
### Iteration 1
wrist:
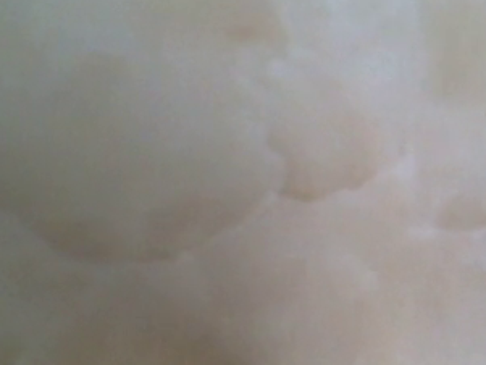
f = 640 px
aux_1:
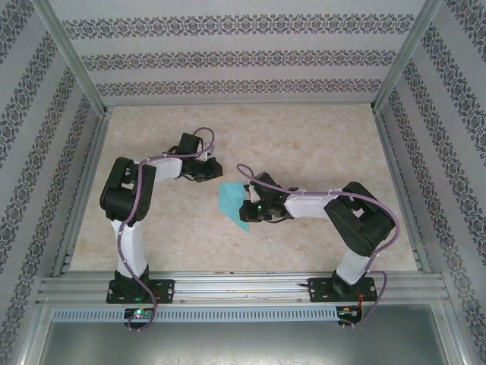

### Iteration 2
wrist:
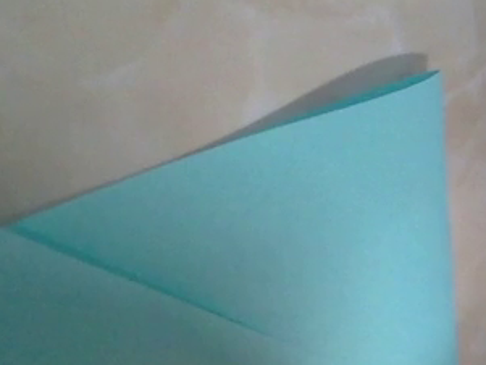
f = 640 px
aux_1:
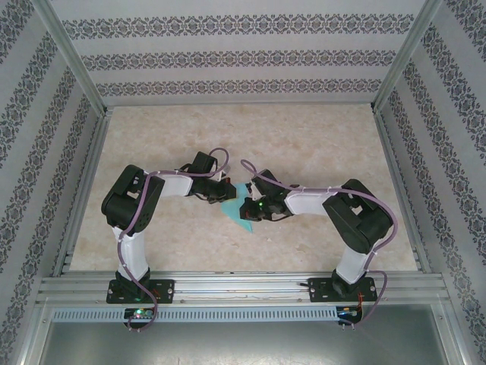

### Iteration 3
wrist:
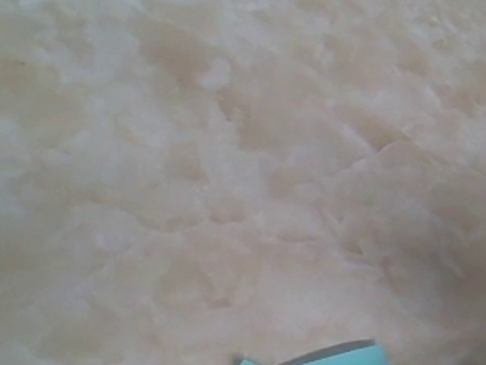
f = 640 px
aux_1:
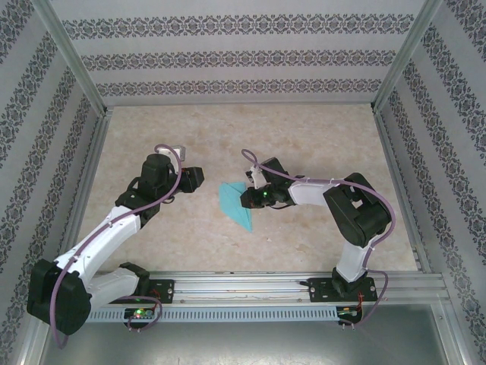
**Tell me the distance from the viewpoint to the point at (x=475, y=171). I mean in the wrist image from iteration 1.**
Roughly 12.3 cm

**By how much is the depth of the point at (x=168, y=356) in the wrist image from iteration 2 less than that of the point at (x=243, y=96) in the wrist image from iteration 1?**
2.4 cm

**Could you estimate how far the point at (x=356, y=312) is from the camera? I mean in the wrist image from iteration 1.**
Roughly 10.6 cm

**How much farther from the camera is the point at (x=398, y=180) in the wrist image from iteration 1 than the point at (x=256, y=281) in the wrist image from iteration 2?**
3.3 cm

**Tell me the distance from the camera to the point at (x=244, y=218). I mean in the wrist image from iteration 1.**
Roughly 9.5 cm

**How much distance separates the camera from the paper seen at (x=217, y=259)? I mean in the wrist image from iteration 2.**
Roughly 7.4 cm

